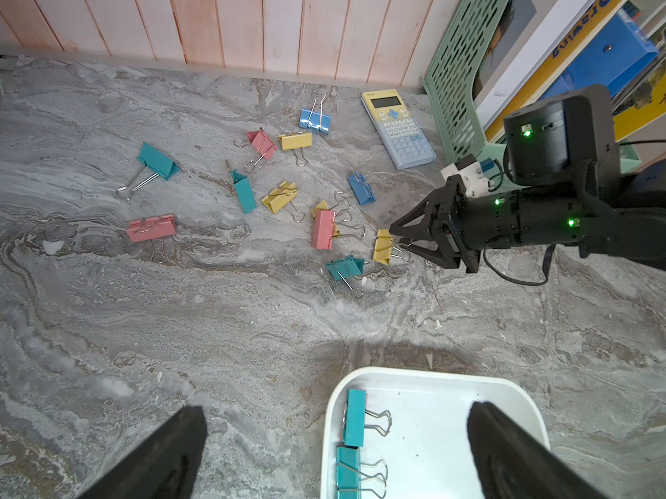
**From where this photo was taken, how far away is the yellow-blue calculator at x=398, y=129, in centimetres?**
Roughly 49.9 centimetres.

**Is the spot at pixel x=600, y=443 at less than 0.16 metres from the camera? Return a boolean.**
False

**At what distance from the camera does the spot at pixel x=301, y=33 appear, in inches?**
Roughly 19.6 inches.

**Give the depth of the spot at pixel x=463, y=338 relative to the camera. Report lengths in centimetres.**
Roughly 38.6 centimetres.

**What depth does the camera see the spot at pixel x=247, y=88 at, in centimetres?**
Roughly 49.4 centimetres.

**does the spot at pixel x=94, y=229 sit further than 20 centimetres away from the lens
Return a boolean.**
True

